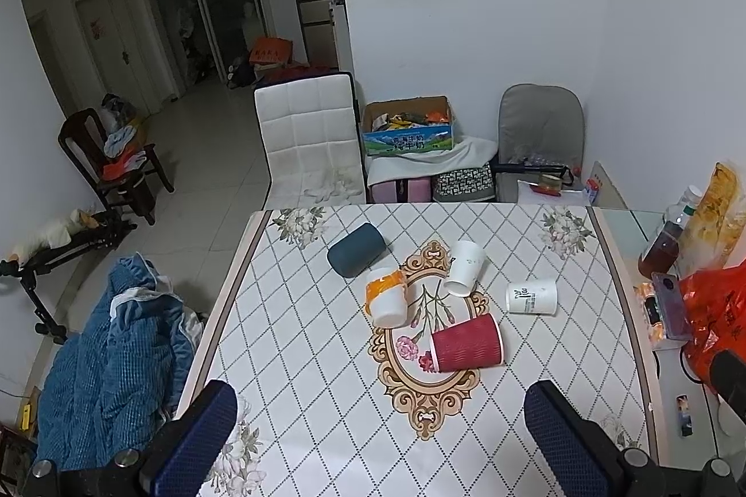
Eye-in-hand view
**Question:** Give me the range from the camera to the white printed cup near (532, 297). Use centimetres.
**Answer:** About 58.7 cm

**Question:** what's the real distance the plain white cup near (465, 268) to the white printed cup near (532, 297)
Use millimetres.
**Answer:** About 136 mm

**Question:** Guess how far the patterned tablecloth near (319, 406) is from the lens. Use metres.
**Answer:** About 0.558 m

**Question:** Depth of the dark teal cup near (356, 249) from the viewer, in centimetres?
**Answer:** About 69.3 cm

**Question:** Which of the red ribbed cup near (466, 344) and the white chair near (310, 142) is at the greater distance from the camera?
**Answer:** The white chair

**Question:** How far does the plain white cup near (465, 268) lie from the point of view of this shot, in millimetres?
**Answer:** About 640 mm

